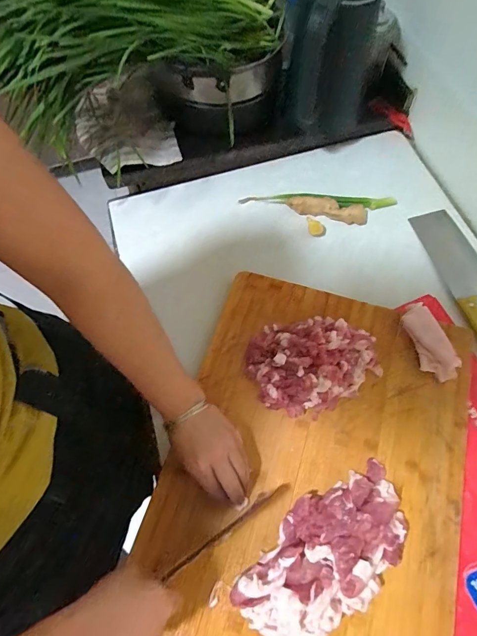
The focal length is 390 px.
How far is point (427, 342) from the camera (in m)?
0.54
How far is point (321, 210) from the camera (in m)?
0.68
